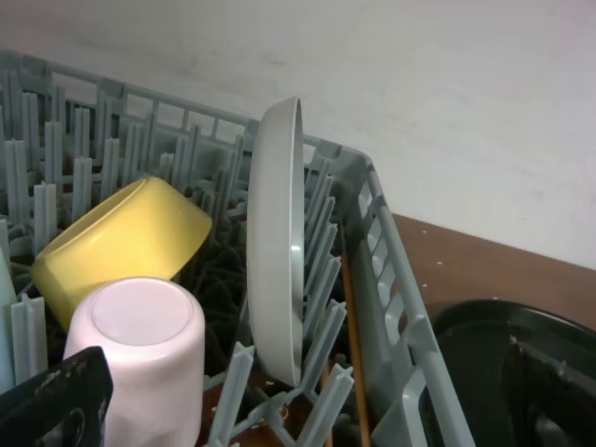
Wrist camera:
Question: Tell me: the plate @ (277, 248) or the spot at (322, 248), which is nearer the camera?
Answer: That's the plate @ (277, 248).

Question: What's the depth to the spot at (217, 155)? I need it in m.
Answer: Approximately 0.533 m.

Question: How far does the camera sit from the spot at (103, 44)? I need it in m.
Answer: Maybe 0.555 m.

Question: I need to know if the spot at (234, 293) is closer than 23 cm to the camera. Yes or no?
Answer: no

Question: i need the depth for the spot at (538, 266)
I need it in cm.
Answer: About 62.9 cm.

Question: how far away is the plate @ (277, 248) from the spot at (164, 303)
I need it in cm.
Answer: It's about 6.0 cm.

